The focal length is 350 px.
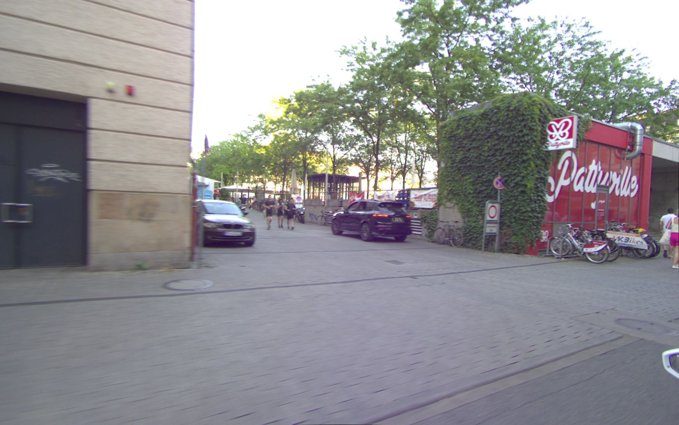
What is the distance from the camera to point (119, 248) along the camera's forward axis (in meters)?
6.60

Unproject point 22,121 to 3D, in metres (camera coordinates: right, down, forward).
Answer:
(-5.86, -1.65, 6.37)

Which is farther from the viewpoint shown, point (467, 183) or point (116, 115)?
point (467, 183)

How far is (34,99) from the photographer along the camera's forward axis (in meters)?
6.48

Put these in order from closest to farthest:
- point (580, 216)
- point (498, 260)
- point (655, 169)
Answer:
point (498, 260) < point (580, 216) < point (655, 169)

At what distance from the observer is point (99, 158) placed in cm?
643

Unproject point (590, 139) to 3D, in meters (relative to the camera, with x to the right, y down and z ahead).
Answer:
(10.04, -2.93, 14.07)

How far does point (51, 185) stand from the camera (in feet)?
21.6

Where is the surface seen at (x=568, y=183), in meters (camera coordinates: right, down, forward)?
(8.82, -1.18, 13.54)

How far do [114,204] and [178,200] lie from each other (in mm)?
1113

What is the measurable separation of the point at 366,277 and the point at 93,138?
5.76 metres

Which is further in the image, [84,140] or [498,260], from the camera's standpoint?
[498,260]

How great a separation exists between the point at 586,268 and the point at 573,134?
604 centimetres

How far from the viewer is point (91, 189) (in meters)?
6.41

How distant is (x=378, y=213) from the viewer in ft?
46.0

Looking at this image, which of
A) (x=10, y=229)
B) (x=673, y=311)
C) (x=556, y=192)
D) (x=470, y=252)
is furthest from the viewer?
(x=556, y=192)

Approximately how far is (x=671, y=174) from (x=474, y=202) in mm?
18600

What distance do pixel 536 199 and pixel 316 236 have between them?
8488 mm

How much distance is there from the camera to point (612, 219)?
613 inches

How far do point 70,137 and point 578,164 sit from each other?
16.3m

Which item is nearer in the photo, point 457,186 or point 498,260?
point 498,260

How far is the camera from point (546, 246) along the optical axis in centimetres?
1193

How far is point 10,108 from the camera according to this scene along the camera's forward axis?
6.23 metres
